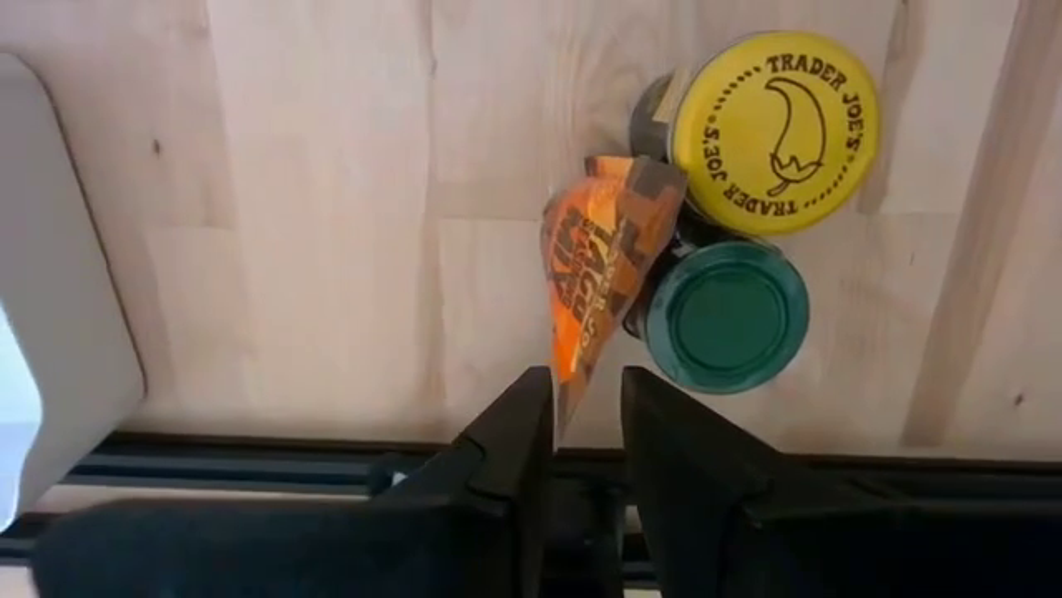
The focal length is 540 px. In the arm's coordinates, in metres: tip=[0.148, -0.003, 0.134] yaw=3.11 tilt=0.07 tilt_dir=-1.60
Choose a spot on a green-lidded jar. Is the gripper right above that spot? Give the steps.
Green-lidded jar: at (725, 316)
Spot straight below the gripper: (558, 260)
Offset right in the image: about 0.039 m
Offset up in the image: about 0.006 m, ignoring height (the point only appears below the landing spot because of the viewpoint)
Image right, in the arm's axes = (cos(yaw), sin(yaw)) = (cos(3.11), sin(3.11)) = (-1.000, 0.032)
Image up, in the arm's axes = (-sin(yaw), cos(yaw)) = (-0.032, -1.000)
Move = offset right * image right + offset up * image up = 0.039 * (-1.000, 0.032) + 0.006 * (-0.032, -1.000) = (-0.039, -0.005) m
Goal = tip + move = (0.148, -0.003) + (-0.039, -0.005) = (0.109, -0.008) m
Length of the move = sqrt((-0.039)^2 + (-0.005)^2) = 0.039 m
Lined up (within 0.02 m)? 0.039 >= 0.02, so no
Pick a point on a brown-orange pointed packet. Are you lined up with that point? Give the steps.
Brown-orange pointed packet: at (606, 249)
Spot straight below the gripper: (558, 260)
Offset right in the image: about 0.009 m
Offset up in the image: about 0.020 m
Image right, in the arm's axes = (cos(yaw), sin(yaw)) = (cos(3.11), sin(3.11)) = (-1.000, 0.032)
Image up, in the arm's axes = (-sin(yaw), cos(yaw)) = (-0.032, -1.000)
Move = offset right * image right + offset up * image up = 0.009 * (-1.000, 0.032) + 0.020 * (-0.032, -1.000) = (-0.010, -0.020) m
Goal = tip + move = (0.148, -0.003) + (-0.010, -0.020) = (0.138, -0.023) m
Length of the move = sqrt((-0.010)^2 + (-0.020)^2) = 0.022 m
Lined up (within 0.02 m)? 0.022 >= 0.02, so no
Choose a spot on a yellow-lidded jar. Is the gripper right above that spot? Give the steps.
Yellow-lidded jar: at (777, 128)
Spot straight below the gripper: (558, 260)
Offset right in the image: about 0.046 m
Offset up in the image: about 0.053 m
Image right, in the arm's axes = (cos(yaw), sin(yaw)) = (cos(3.11), sin(3.11)) = (-1.000, 0.032)
Image up, in the arm's axes = (-sin(yaw), cos(yaw)) = (-0.032, -1.000)
Move = offset right * image right + offset up * image up = 0.046 * (-1.000, 0.032) + 0.053 * (-0.032, -1.000) = (-0.048, -0.052) m
Goal = tip + move = (0.148, -0.003) + (-0.048, -0.052) = (0.100, -0.055) m
Length of the move = sqrt((-0.048)^2 + (-0.052)^2) = 0.071 m
Lined up (within 0.02 m)? 0.071 >= 0.02, so no
